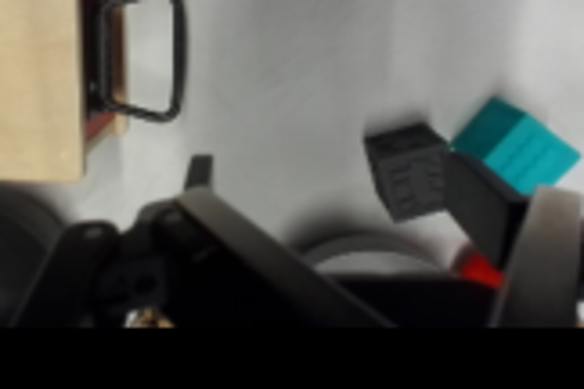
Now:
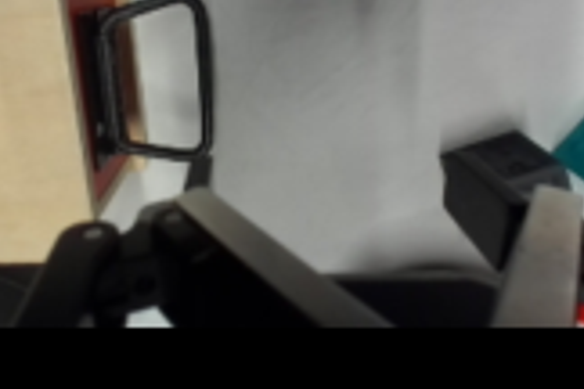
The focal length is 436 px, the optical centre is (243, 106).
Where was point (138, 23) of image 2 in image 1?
[129, 9]
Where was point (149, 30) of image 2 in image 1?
[137, 15]
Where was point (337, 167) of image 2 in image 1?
[281, 143]
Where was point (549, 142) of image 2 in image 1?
[448, 133]
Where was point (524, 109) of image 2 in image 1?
[430, 105]
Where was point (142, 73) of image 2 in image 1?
[129, 53]
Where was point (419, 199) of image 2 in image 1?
[346, 175]
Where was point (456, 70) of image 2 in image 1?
[377, 70]
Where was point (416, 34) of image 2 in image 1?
[348, 39]
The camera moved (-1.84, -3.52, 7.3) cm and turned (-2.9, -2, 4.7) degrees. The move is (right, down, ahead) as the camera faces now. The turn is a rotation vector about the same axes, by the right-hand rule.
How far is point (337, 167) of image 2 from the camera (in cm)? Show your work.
Same point in image 1: (281, 143)
Lens distortion: small
With the camera's turn undone = (281, 143) rotated by (2.9, 2, -4.7) degrees = (298, 117)
Shift in y = 117 - 167 = -50 px
Pixels from centre = 117 - 106 = 11 px
Depth = (focal length * move down - pixels from centre * move ahead) / shift = (436 * (-3.52) - 11 * 7.3) / (-50) = (-1534.72 - 80.3) / (-50) = -1615.02 / (-50) = 32.3 cm
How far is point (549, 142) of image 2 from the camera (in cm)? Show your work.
Same point in image 1: (448, 133)
Lens distortion: small
With the camera's turn undone = (448, 133) rotated by (2.9, 2, -4.7) degrees = (467, 93)
Shift in x = 467 - 549 = -82 px
Pixels from centre = 467 - 243 = 224 px
Depth = (focal length * move right - pixels from centre * move ahead) / shift = (436 * (-1.84) - 224 * 7.3) / (-82) = (-802.24 - 1635.2) / (-82) = -2437.44 / (-82) = 29.7 cm
